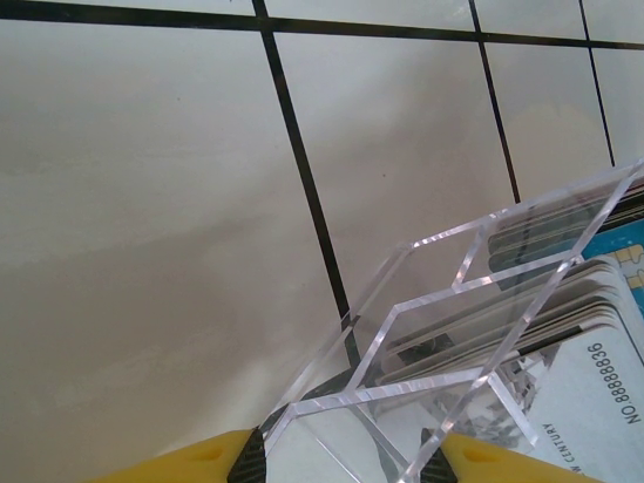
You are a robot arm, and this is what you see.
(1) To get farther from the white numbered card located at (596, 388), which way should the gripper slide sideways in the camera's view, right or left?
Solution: left
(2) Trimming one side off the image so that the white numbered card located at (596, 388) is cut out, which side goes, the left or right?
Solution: right
